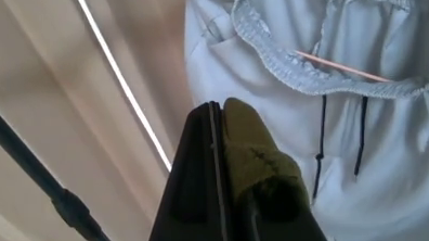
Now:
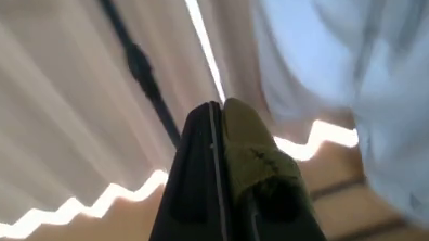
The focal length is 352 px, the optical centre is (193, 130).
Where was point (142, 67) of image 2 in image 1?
[78, 210]
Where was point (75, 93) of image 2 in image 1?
[16, 206]
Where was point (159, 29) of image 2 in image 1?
[104, 135]
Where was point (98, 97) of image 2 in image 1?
[42, 206]
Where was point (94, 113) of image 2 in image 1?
[40, 222]
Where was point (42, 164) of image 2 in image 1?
out of view
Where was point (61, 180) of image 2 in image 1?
out of view
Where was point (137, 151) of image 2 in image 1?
out of view
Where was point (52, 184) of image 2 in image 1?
out of view
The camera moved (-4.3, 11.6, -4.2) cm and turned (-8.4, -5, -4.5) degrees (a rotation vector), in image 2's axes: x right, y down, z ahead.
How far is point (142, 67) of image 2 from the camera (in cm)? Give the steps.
In image 1: (78, 210)
Lens distortion: small
With the camera's turn undone = (78, 210) rotated by (8.4, 5, 4.5) degrees = (109, 148)
Parallax in y = 148 − 67 = 81 px
Pixels from centre = 148 − 130 = 18 px
Depth = (focal length × move down − pixels from centre × move ahead) / parallax = (352 × 11.6 − 18 × (-4.2)) / 81 = (4083.2 − (-75.6)) / 81 = 4158.8 / 81 = 51.3 cm
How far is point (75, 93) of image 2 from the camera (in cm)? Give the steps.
In image 1: (16, 206)
Lens distortion: small
With the camera's turn undone = (16, 206) rotated by (8.4, 5, 4.5) degrees = (53, 139)
Parallax in y = 139 − 93 = 46 px
Pixels from centre = 139 − 130 = 9 px
Depth = (focal length × move down − pixels from centre × move ahead) / parallax = (352 × 11.6 − 9 × (-4.2)) / 46 = (4083.2 − (-37.8)) / 46 = 4121 / 46 = 89.6 cm
